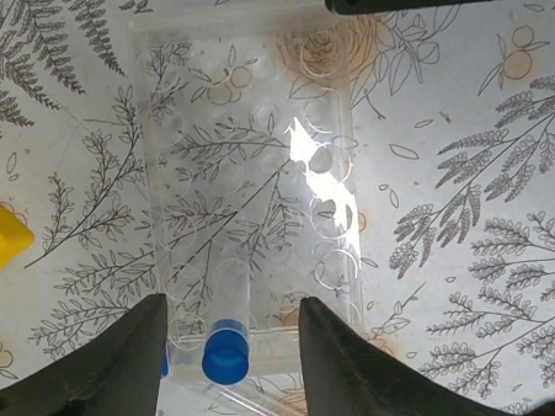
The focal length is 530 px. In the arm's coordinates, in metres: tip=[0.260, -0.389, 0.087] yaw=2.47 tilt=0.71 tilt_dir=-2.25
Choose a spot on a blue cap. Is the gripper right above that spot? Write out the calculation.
Blue cap: at (225, 351)
Going straight down, the gripper lands at: (234, 254)
Offset right in the image ≈ -0.002 m
Offset up in the image ≈ -0.009 m
Image right, in the arm's axes = (cos(yaw), sin(yaw)) = (cos(2.47), sin(2.47)) = (-0.783, 0.622)
Image up, in the arm's axes = (-sin(yaw), cos(yaw)) = (-0.622, -0.783)
Move = offset right · image right + offset up · image up = -0.002 · (-0.783, 0.622) + (-0.009) · (-0.622, -0.783) = (0.007, 0.006) m
New position = tip + move = (0.260, -0.389) + (0.007, 0.006) = (0.267, -0.383) m
Length of the move = √(0.007² + 0.006²) = 0.009 m
Lined up (within 0.02 m)? 0.009 < 0.02, so yes
